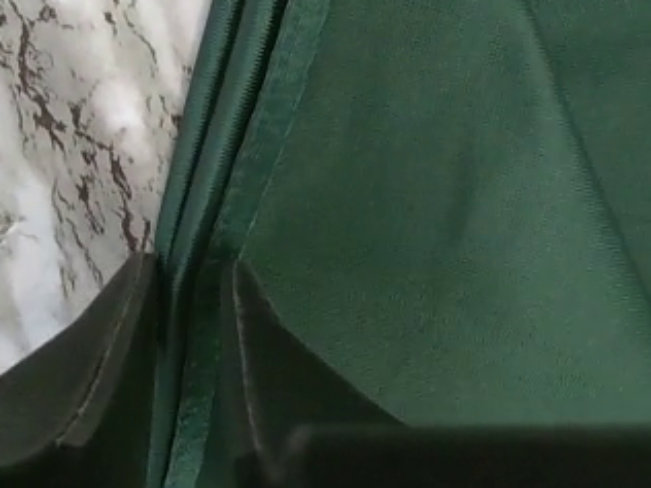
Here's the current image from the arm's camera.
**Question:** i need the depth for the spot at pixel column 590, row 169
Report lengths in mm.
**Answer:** Depth: 160 mm.

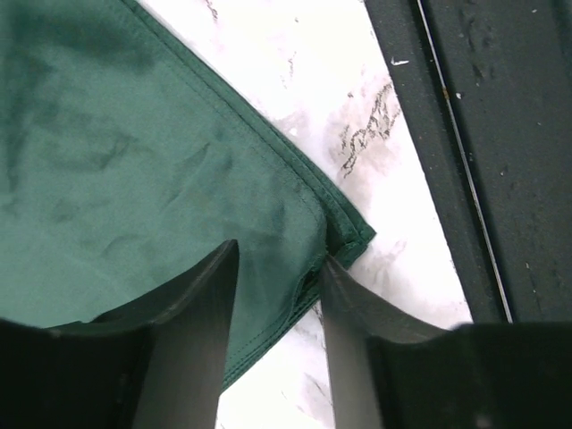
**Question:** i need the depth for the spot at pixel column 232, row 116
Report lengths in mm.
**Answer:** Depth: 160 mm.

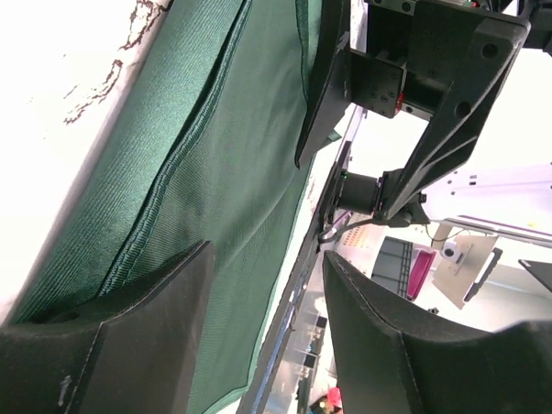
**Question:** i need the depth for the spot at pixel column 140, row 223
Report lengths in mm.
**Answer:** Depth: 107 mm.

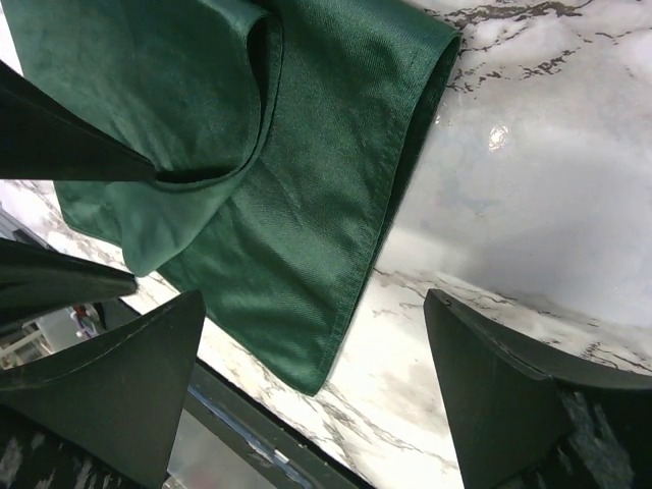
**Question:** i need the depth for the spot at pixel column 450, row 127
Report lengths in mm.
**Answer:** Depth: 132 mm.

